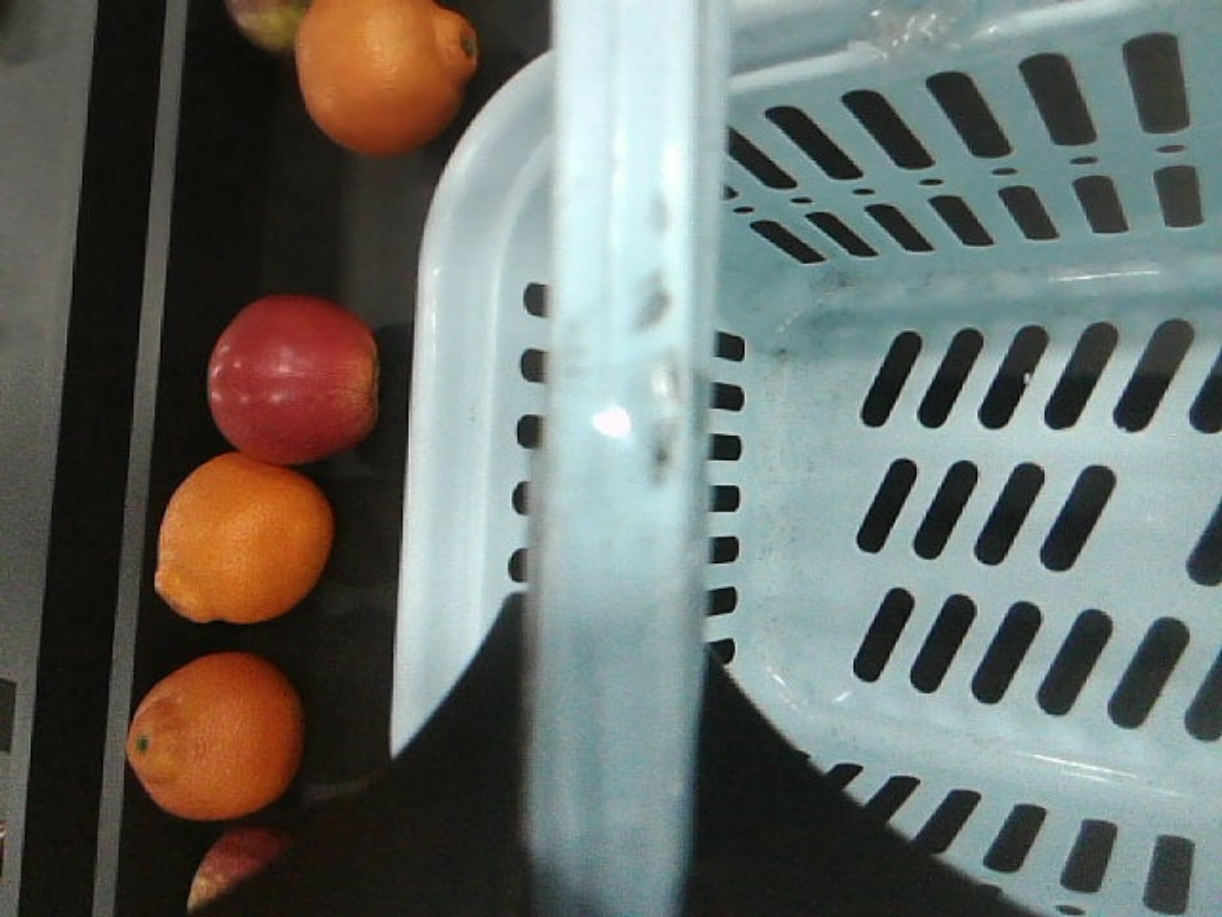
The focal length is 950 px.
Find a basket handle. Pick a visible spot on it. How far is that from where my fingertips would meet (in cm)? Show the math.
Where the fingertips would meet: pixel (589, 651), depth ≈ 12.0 cm
Basket handle: pixel (623, 572), depth ≈ 7.5 cm
Forward = object depth − fingertip depth = 7.5 − 12.0 = -4.5 cm
Right of the fingertips ≈ 0.3 cm
Down from the fingertips ≈ -1.8 cm
Distance = √(forward² + right² + down²) = √((-4.5)² + 0.3² + (-1.8)²) = 4.9 cm
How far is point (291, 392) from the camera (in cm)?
48.6
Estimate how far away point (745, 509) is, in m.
0.31
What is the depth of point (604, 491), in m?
0.07
